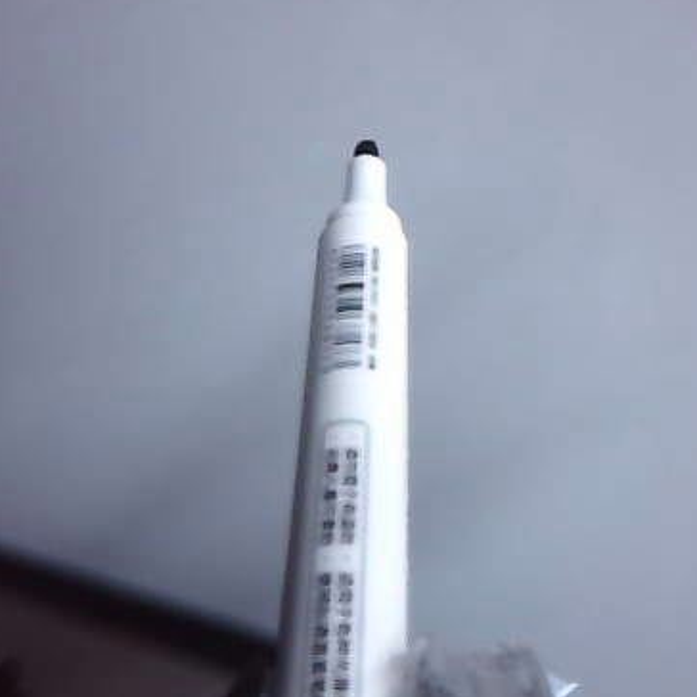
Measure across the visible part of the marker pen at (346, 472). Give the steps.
Physical size ~ 1.3 cm
Edges: (297, 467), (406, 479)
Apparent size = sqrt((406 - 297)**2 + (479 - 467)**2) = 110 px
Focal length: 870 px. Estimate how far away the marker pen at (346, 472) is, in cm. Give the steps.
Depth = focal length * physical size / apparent size = 870 * 1.3 / 110 = 10.3 cm
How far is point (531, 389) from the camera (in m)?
0.44
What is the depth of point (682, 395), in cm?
40.4
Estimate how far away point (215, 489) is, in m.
0.57
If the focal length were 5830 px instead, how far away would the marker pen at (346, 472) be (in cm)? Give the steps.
Depth = focal length * physical size / apparent size = 5830 * 1.3 / 110 = 68.9 cm
